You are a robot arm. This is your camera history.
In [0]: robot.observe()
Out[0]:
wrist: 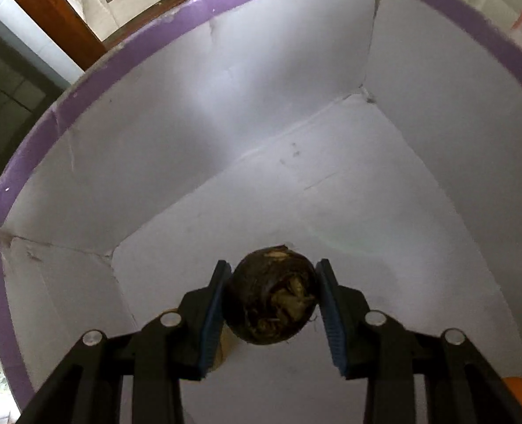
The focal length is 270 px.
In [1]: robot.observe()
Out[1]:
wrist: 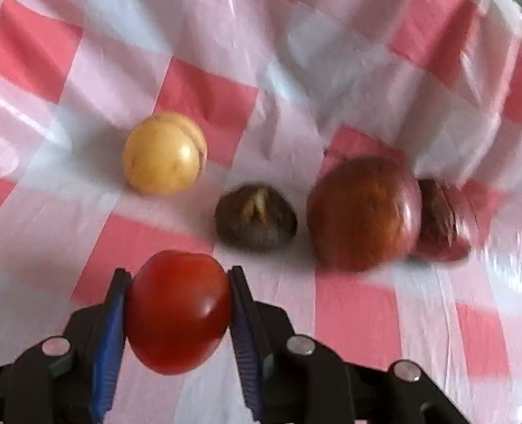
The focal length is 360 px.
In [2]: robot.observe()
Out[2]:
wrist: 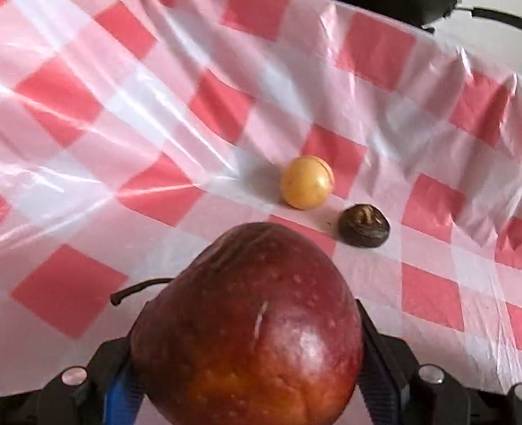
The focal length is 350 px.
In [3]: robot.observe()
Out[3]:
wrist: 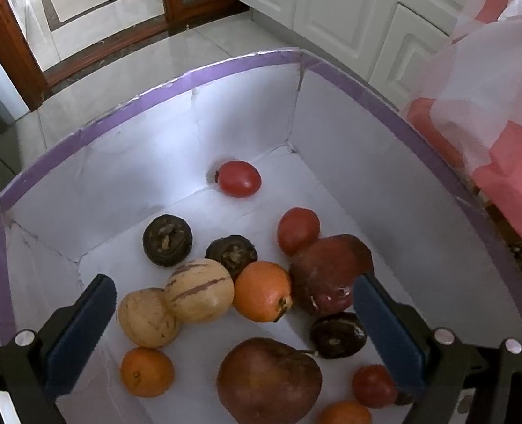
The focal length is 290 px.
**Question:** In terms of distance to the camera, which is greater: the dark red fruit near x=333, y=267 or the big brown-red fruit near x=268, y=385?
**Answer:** I think the dark red fruit.

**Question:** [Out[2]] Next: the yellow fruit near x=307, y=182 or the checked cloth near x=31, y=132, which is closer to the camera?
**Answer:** The checked cloth, it seems.

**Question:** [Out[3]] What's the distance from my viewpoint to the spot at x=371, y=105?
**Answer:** About 17.0 cm.

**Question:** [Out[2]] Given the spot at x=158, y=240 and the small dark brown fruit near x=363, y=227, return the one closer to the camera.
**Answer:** It looks like the spot at x=158, y=240 is nearer.

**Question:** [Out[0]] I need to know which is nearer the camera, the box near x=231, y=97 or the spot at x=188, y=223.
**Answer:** The nearer one is the box near x=231, y=97.

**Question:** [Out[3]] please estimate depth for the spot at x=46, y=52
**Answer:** I'd say 103.8 cm.

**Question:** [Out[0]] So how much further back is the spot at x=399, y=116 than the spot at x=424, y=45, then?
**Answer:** My estimate is 5.9 cm.

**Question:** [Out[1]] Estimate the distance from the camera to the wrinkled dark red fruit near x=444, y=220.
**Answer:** Roughly 19.7 cm from the viewpoint.

